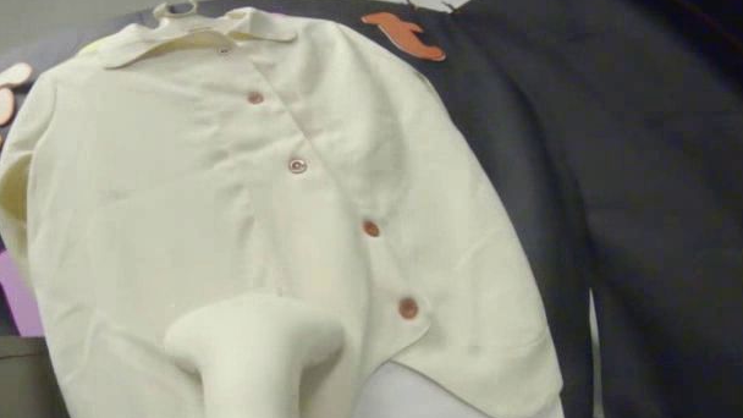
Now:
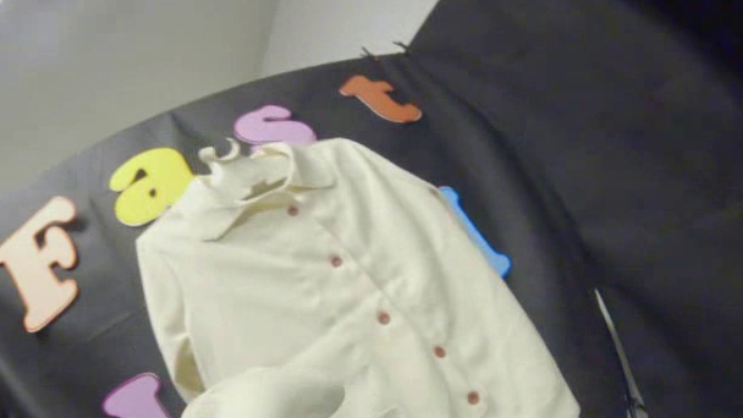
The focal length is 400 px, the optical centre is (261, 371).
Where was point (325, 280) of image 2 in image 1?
[232, 113]
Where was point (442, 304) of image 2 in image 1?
[392, 177]
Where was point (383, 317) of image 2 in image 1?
[297, 165]
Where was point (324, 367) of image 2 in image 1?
[188, 208]
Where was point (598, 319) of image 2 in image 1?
[583, 321]
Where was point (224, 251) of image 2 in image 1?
[123, 77]
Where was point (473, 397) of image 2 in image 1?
[409, 308]
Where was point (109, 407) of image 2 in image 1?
out of view
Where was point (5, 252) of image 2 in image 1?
out of view
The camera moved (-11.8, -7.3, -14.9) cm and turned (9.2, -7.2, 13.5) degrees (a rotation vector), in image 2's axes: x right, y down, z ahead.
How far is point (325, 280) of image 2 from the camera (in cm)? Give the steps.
In image 1: (232, 113)
Lens distortion: too large to triangulate
Depth: about 46.3 cm
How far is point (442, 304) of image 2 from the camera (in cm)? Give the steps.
In image 1: (392, 177)
Lens distortion: too large to triangulate
Depth: about 45.6 cm
